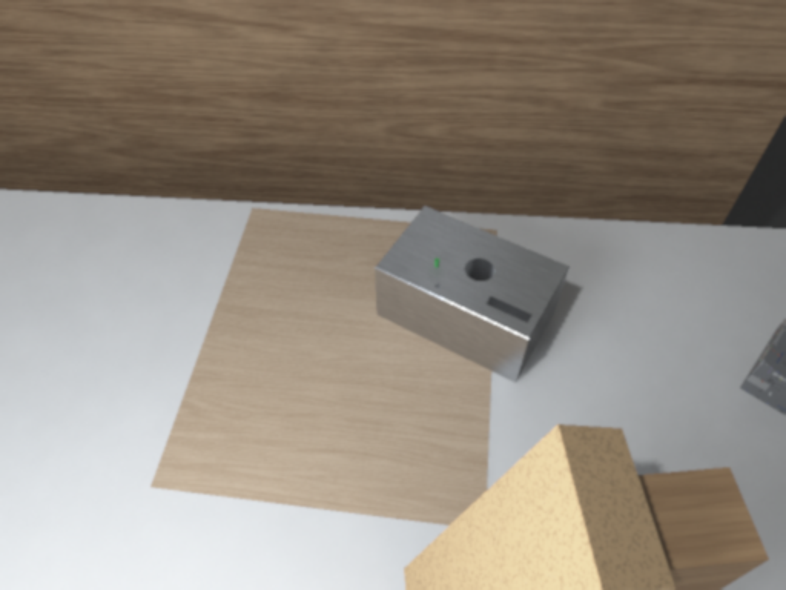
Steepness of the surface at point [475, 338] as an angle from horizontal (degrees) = 90
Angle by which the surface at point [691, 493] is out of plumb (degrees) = 90
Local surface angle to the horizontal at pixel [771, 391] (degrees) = 90
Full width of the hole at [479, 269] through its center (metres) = 0.029
